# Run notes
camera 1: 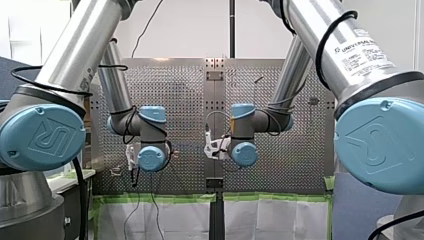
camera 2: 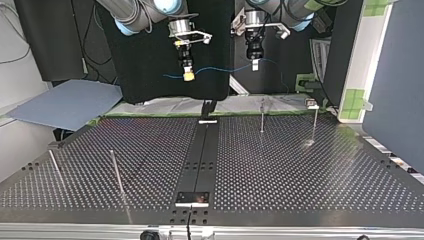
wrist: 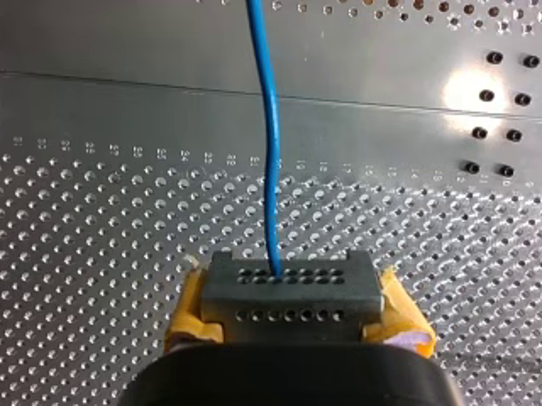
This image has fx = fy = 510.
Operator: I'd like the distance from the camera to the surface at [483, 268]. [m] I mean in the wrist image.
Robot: 0.465 meters.
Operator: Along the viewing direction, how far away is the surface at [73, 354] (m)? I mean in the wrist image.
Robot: 0.500 meters.
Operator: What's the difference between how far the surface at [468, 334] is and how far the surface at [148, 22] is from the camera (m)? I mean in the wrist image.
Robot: 0.073 meters.
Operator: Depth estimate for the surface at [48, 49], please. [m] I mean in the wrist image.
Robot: 0.418 meters.
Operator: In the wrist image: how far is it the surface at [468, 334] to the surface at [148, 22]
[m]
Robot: 0.399 meters.
